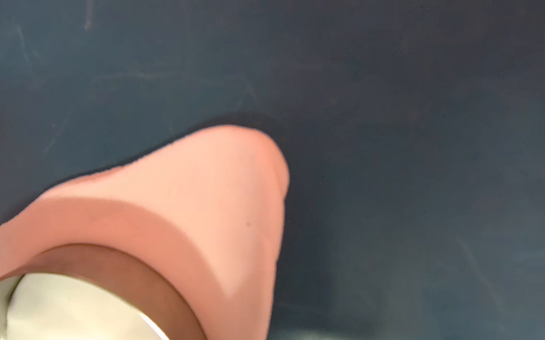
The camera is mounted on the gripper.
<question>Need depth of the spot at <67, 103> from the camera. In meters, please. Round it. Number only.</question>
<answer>0.09</answer>
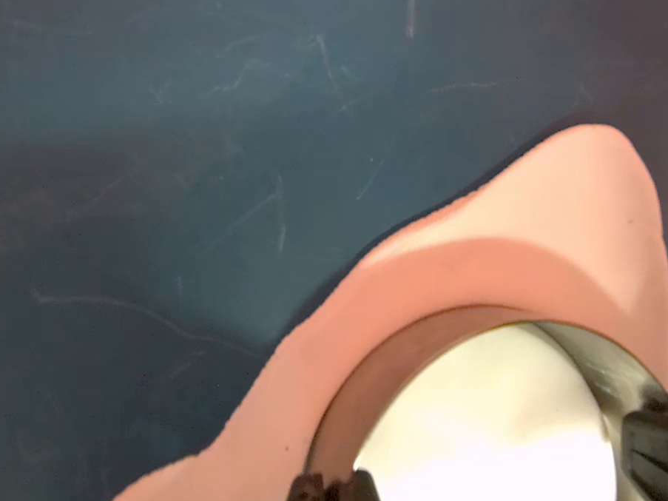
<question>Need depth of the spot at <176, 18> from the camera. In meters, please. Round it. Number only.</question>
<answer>0.10</answer>
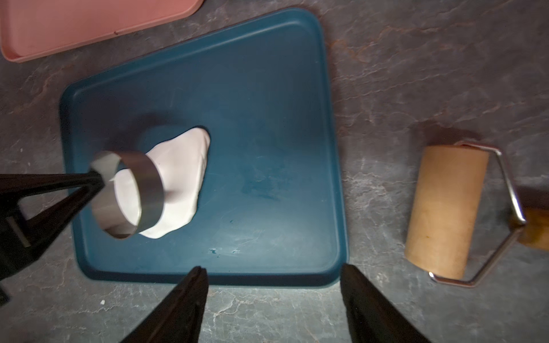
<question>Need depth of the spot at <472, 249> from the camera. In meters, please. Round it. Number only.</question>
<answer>0.17</answer>
